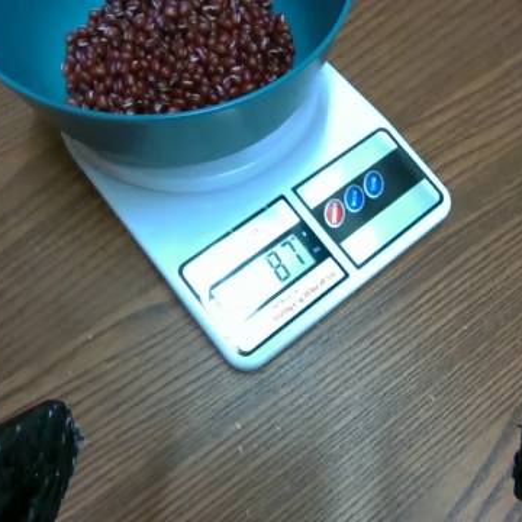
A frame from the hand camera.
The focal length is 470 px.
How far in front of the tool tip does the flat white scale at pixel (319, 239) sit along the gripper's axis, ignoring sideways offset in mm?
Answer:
around 154 millimetres
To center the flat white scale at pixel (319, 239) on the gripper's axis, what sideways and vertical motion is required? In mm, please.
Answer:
right 7 millimetres / down 25 millimetres
